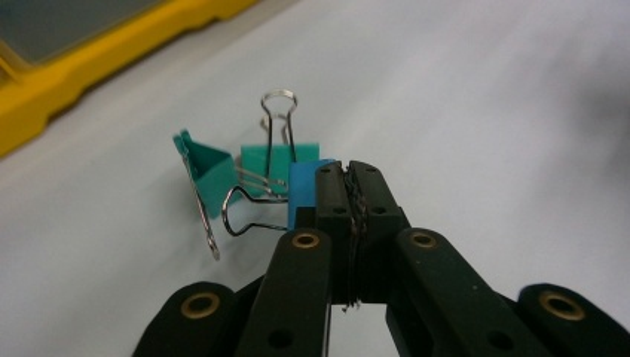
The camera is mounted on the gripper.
Estimate depth: the point at (599, 319). Give it in mm.
about 54mm
For the log: distance between the point at (135, 97) and the point at (39, 277) in mm?
about 111mm
what is distance of the point at (153, 226) to the camera
Give it in mm.
about 165mm
What's the distance from my viewpoint to the point at (135, 97) in mm?
about 201mm
Could you estimate how far the point at (39, 277) is from the camera in mm?
about 148mm
Is the point at (614, 293) less than 110mm from the camera? Answer yes or no.
no
